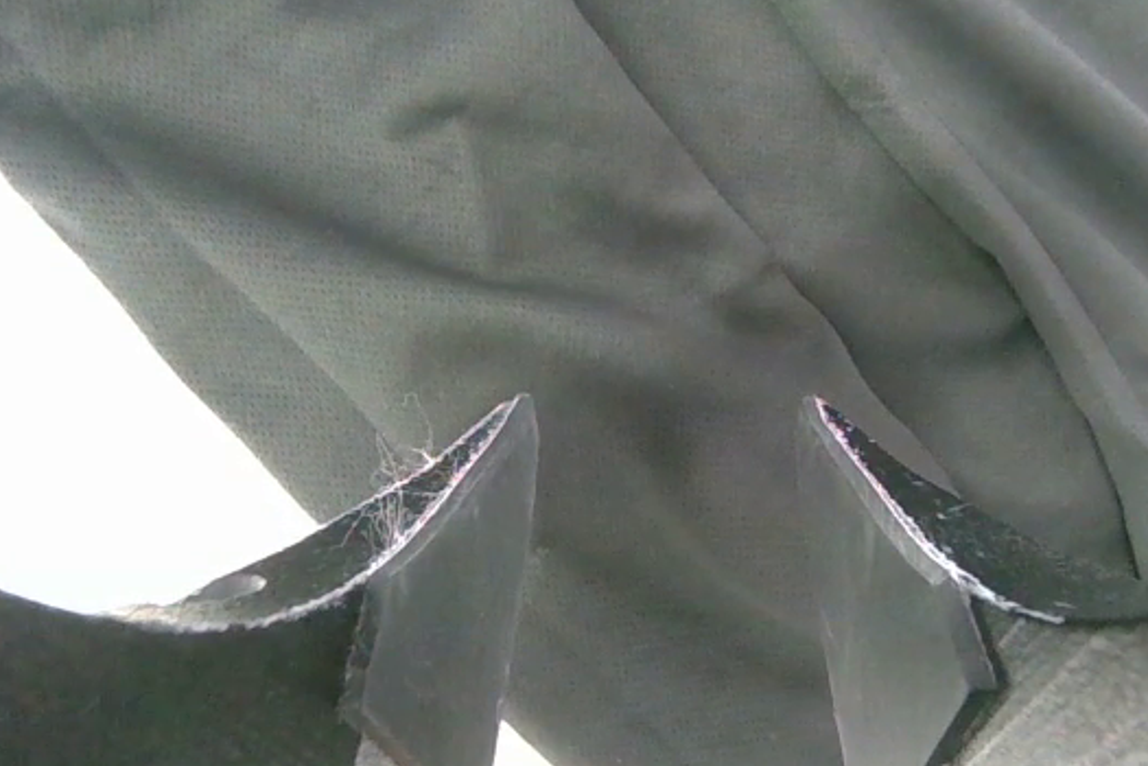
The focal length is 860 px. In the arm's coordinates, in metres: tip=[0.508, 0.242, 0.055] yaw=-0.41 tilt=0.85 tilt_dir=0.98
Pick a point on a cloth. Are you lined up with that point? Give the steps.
Cloth: pixel (672, 110)
Going straight down, the gripper lands at: (632, 398)
Offset right in the image ~ 0.009 m
Offset up in the image ~ 0.062 m
Image right, in the arm's axes = (cos(yaw), sin(yaw)) = (cos(-0.41), sin(-0.41)) = (0.917, -0.399)
Image up, in the arm's axes = (-sin(yaw), cos(yaw)) = (0.399, 0.917)
Move = offset right * image right + offset up * image up = 0.009 * (0.917, -0.399) + 0.062 * (0.399, 0.917) = (0.033, 0.053) m
Goal = tip + move = (0.508, 0.242) + (0.033, 0.053) = (0.541, 0.295) m
Distance to move = sqrt(0.033**2 + 0.053**2) = 0.062 m
Lined up (within 0.02 m)? 0.062 >= 0.02, so no
